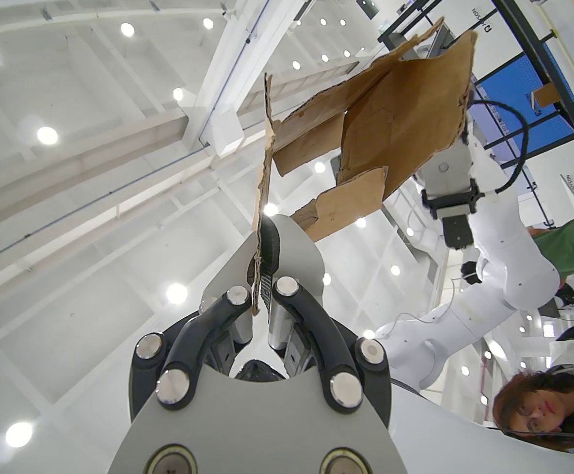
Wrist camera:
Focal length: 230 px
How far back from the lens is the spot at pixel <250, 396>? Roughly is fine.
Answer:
It's 6 cm away.
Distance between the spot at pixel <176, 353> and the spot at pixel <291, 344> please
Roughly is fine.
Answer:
About 4 cm apart.
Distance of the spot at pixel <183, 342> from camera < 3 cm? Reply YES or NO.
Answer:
NO
